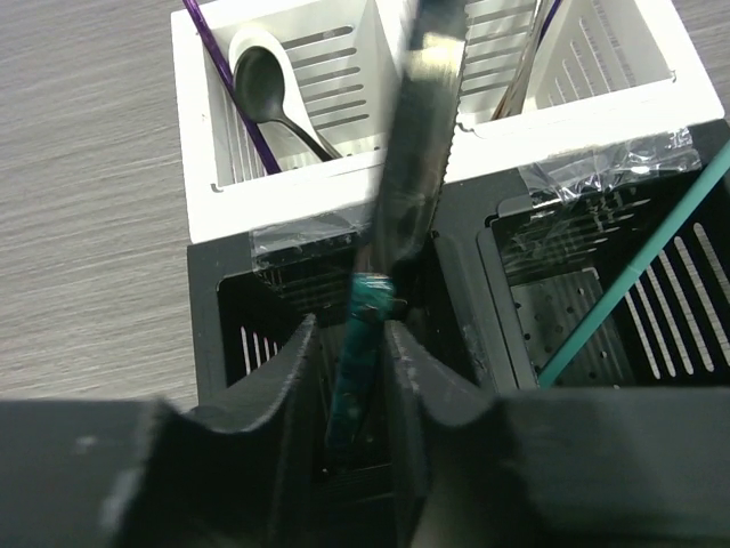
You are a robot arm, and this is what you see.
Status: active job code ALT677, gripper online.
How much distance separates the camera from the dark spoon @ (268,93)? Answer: Its depth is about 7.6 inches.
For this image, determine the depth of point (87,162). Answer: Depth: 12.9 inches.
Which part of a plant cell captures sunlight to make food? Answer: The chloroplast
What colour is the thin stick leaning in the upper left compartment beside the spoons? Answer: The thin stick is purple.
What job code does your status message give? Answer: The job code is ALT677.
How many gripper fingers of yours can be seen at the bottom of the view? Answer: Two
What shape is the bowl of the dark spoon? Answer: Oval
